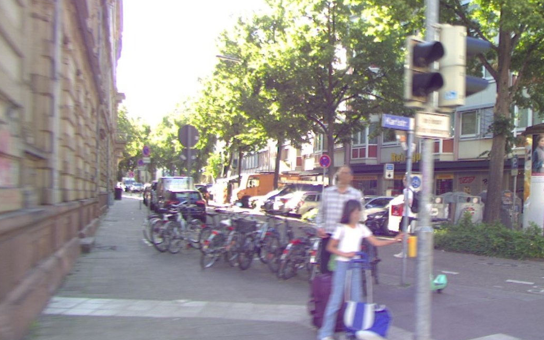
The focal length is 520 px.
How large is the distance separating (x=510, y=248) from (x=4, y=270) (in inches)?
474

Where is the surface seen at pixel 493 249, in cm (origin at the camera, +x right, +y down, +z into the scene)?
(602, 207, 1338)

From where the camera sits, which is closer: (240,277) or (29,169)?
(29,169)

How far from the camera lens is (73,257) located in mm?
9952

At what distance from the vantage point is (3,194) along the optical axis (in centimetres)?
496

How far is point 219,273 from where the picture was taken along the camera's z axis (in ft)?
29.5

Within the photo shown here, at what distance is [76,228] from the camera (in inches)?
458

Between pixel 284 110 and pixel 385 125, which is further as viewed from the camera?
pixel 385 125

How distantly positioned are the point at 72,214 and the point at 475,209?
41.6 ft

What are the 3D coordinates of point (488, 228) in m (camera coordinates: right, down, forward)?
(6.21, 1.59, 14.13)

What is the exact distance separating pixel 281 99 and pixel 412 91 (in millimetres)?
21012

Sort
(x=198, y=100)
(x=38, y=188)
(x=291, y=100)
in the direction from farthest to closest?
(x=198, y=100), (x=291, y=100), (x=38, y=188)

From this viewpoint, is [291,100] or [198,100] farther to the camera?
[198,100]

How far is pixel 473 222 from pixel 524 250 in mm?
2804

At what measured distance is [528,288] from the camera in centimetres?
812

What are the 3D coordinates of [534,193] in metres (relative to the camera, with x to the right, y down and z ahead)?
(9.54, 0.80, 17.84)

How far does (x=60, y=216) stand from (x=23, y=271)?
10.6ft

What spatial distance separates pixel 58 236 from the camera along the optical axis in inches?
330

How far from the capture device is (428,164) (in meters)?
30.0

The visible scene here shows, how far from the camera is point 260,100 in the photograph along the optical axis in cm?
3545

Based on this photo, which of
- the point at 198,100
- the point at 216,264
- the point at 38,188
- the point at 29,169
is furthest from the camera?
the point at 198,100

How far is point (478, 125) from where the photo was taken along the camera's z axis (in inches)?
1109

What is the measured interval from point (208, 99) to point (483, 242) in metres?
34.1
